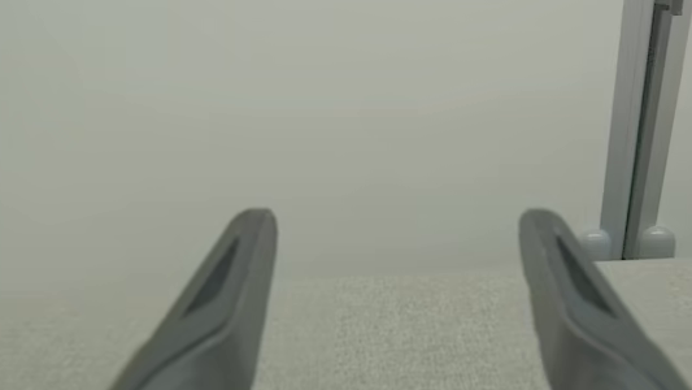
(1) Going by depth from the camera, is the spot at (295,345) the nearer one relative to the spot at (471,76)?
Solution: yes
(2) Find the depth of the spot at (412,219).
Solution: 0.678m
(3) Estimate depth: the spot at (187,315).
Solution: 0.086m
(4) Distance of the spot at (236,48) from the lens?
Solution: 0.616m
